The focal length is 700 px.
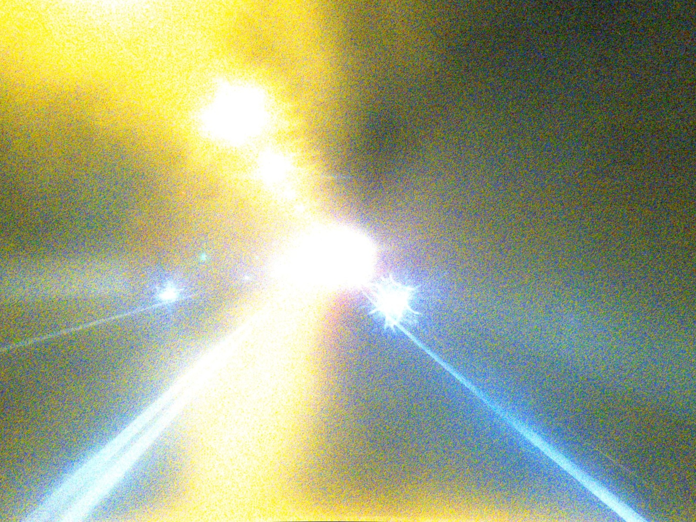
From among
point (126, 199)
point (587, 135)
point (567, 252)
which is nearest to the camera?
point (587, 135)

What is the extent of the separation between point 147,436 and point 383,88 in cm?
1088

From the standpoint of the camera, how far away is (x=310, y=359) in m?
10.6

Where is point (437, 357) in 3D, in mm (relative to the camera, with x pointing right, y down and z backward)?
(1428, 1467, -11285)

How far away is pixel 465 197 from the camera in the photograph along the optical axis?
17.3 meters

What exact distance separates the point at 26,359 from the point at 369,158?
18.1 metres

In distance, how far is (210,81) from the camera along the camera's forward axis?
14.7 metres

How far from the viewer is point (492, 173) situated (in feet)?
48.1

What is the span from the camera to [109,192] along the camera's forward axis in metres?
24.4

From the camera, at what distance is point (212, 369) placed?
375 inches

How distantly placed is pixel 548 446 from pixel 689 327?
2.15m

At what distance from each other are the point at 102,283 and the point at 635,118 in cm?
1899

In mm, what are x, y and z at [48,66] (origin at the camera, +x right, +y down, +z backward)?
(-5537, -3432, -12814)

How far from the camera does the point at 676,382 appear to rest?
22.6ft

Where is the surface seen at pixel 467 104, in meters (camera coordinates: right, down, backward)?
(2.49, -3.12, -14.74)

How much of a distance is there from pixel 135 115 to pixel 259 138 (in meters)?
5.01

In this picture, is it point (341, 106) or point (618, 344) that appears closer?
point (618, 344)

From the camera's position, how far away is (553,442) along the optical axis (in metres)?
6.05

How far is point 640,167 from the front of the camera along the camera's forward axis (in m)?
8.14

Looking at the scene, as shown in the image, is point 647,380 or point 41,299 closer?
point 647,380

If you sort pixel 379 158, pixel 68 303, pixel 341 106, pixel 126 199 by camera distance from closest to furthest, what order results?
pixel 341 106
pixel 68 303
pixel 126 199
pixel 379 158

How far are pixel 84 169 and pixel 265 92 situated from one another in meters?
11.3
